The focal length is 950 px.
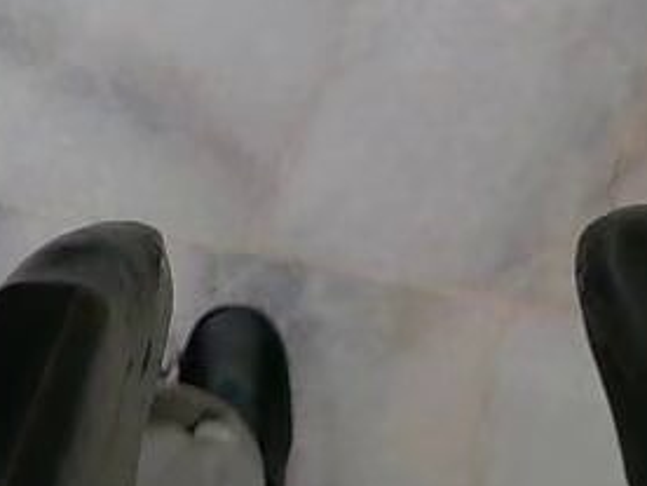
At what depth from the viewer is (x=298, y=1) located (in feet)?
2.092

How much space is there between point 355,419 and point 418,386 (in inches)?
1.88

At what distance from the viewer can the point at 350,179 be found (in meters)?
0.642

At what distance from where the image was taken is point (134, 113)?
0.644m

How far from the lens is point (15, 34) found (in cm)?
64.5

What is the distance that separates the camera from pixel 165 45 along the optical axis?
2.104 ft

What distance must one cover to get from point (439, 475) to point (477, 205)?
18.2cm

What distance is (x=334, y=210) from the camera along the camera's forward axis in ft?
2.109

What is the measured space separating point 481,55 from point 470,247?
0.130 m

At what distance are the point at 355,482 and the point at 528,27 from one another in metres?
0.328

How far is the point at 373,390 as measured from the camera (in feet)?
2.124

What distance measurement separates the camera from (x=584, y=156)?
2.090 ft

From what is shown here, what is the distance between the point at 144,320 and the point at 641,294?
0.047 m

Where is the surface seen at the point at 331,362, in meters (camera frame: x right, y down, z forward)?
(0.005, 0.079, 0.647)

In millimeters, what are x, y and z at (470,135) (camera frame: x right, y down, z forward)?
(99, -74, 638)

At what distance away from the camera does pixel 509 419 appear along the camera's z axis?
0.645 meters

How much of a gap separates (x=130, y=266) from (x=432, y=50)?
1.875ft

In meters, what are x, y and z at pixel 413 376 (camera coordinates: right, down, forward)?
(0.060, 0.088, 0.646)
